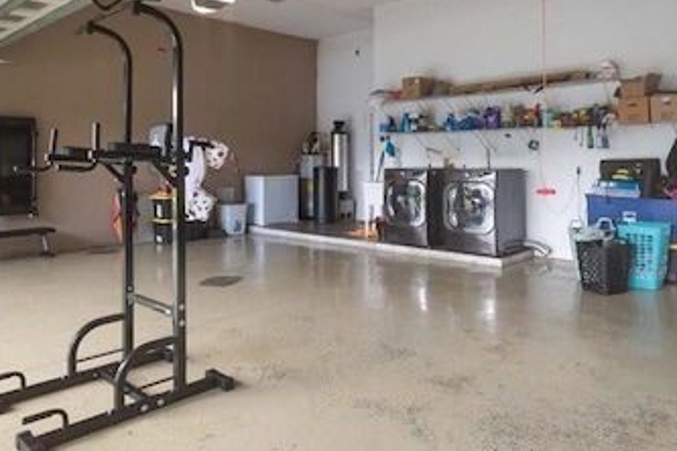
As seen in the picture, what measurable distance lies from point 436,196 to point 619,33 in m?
2.66

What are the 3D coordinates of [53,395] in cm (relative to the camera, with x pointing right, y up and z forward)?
(-143, -83, 303)

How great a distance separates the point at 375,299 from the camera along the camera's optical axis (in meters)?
4.67

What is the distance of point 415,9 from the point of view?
7.15m

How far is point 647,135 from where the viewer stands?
5263 millimetres

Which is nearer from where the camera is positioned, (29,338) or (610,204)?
(29,338)

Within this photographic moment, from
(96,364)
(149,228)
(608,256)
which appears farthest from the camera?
(149,228)

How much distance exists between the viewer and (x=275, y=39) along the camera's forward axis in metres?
9.22

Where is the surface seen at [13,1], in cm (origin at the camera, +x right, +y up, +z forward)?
(-247, 173, 413)

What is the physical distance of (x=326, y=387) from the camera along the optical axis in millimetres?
2987

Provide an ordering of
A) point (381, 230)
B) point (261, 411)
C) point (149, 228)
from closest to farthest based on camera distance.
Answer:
point (261, 411)
point (381, 230)
point (149, 228)

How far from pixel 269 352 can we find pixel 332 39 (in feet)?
24.3

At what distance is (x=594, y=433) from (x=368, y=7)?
6608mm

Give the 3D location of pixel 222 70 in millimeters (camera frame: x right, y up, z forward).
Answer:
(-1828, 2516, 8605)

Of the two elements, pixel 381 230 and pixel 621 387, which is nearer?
pixel 621 387

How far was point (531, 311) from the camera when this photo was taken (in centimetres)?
423

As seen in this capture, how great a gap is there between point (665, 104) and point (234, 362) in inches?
172

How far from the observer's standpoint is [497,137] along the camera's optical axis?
6558mm

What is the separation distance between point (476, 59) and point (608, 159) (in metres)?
2.05

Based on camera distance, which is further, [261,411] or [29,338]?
[29,338]

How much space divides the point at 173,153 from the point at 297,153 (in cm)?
706

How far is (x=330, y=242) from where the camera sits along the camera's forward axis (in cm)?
743

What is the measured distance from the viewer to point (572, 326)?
152 inches
